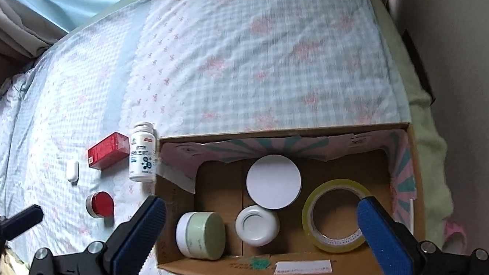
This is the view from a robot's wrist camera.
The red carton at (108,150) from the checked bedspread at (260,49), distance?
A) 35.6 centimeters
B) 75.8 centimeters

A) 35.6 centimeters

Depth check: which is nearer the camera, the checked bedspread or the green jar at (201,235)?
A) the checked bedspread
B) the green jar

B) the green jar

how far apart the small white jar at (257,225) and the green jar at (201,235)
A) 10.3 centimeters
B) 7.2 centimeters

B) 7.2 centimeters

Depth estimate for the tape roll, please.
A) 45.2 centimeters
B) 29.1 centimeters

B) 29.1 centimeters

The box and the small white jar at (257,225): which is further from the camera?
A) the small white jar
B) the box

A) the small white jar

